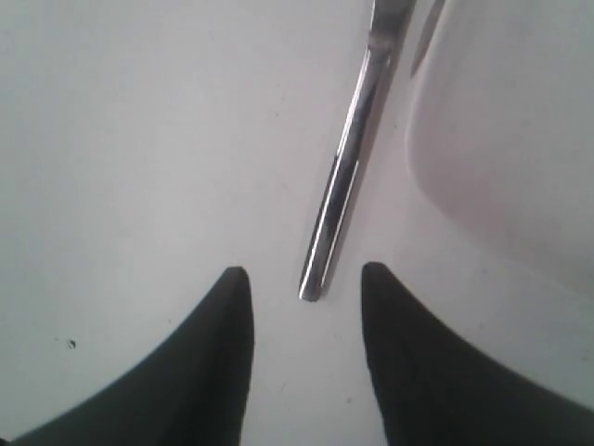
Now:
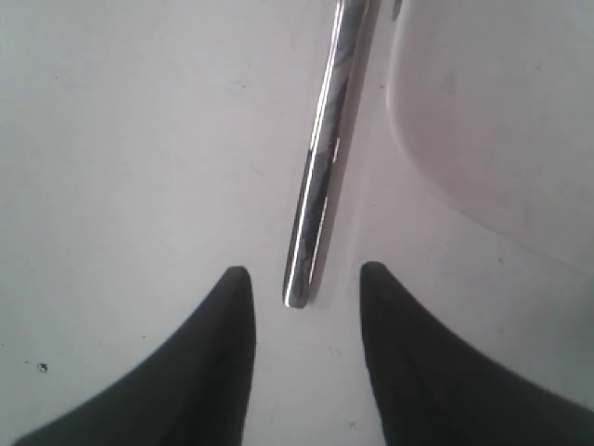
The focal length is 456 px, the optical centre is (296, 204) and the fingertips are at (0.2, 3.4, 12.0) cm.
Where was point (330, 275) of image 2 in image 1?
[341, 273]
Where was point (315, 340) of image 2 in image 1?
[323, 329]
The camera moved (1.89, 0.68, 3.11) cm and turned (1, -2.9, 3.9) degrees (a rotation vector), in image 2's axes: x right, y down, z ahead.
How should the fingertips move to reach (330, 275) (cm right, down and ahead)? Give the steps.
Match in image 1: (341, 273)
Lens distortion: small
With the camera's turn undone = (341, 273) rotated by (-1, 2.9, -3.9) degrees = (370, 278)
Disparity in x = 370 - 330 = 40 px
Pixels from centre = 370 - 296 = 74 px
Depth = (focal length * move right - pixels from centre * move ahead) / disparity = (456 * 1.89 - 74 * 3.11) / 40 = (861.84 - 230.14) / 40 = 631.7 / 40 = 15.8 cm
Right of the camera = (x - centre x) * depth / focal length = (330 - 296) * 15.8 / 456 = 1.2 cm
Down from the camera = (y - centre y) * depth / focal length = (275 - 204) * 15.8 / 456 = 2.5 cm
Offset = (right, down, depth) - fingertips = (1.2, 2.5, 15.8) - (0.2, 3.4, 12.0) = (1.0, -0.9, 3.8) cm
If I closed now, would that point be between the fingertips? no
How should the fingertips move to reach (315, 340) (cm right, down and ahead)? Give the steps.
Match in image 1: (323, 329)
Lens distortion: small
With the camera's turn undone = (323, 329) rotated by (-1, 2.9, -3.9) degrees = (355, 335)
Disparity in x = 355 - 315 = 40 px
Pixels from centre = 355 - 296 = 59 px
Depth = (focal length * move right - pixels from centre * move ahead) / disparity = (456 * 1.89 - 59 * 3.11) / 40 = (861.84 - 183.49) / 40 = 678.35 / 40 = 17.0 cm
Right of the camera = (x - centre x) * depth / focal length = (315 - 296) * 17.0 / 456 = 0.7 cm
Down from the camera = (y - centre y) * depth / focal length = (340 - 204) * 17.0 / 456 = 5.1 cm
Offset = (right, down, depth) - fingertips = (0.7, 5.1, 17.0) - (0.2, 3.4, 12.0) = (0.5, 1.7, 5.0) cm
If I closed now, would that point be between the fingertips? no
